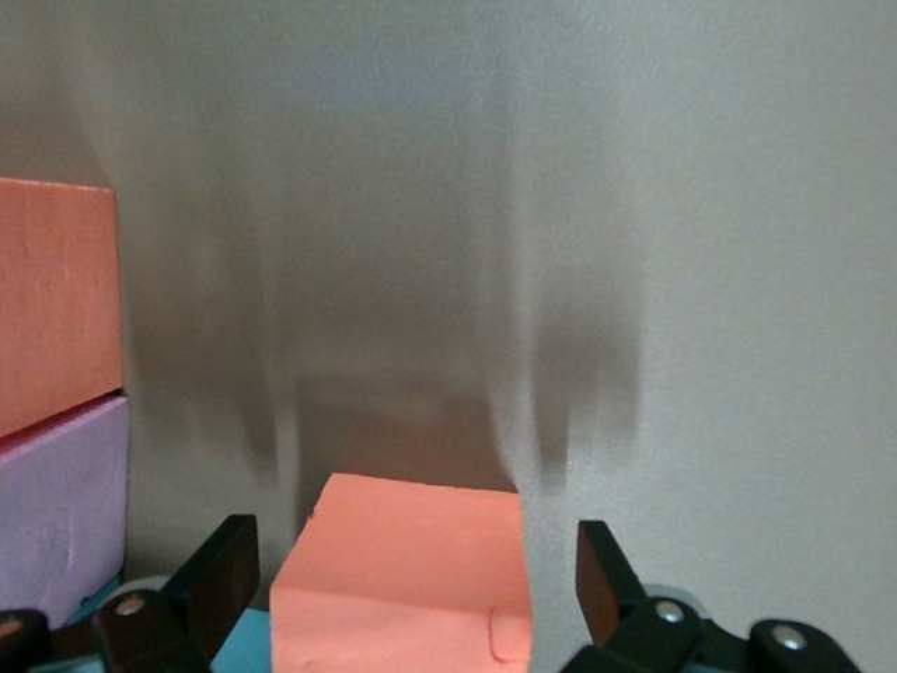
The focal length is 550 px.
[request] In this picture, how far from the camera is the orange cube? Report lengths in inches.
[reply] roughly 4.9 inches
